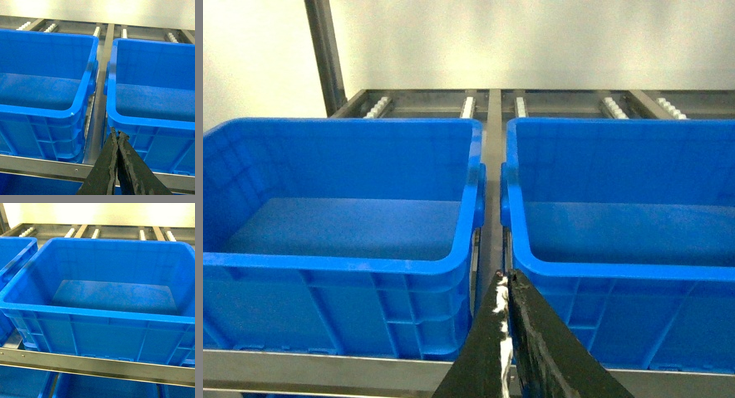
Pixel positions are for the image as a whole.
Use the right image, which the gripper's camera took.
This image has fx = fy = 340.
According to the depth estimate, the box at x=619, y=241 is 52.9 centimeters from the camera.
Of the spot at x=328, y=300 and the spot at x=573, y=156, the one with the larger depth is the spot at x=573, y=156.
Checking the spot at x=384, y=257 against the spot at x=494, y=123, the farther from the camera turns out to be the spot at x=494, y=123.
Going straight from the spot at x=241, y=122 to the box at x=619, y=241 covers 63.4 centimeters.
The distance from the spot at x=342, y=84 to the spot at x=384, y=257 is 68.4 centimeters.
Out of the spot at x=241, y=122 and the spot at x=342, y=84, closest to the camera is the spot at x=241, y=122.
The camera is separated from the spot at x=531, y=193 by 59.0 centimeters.
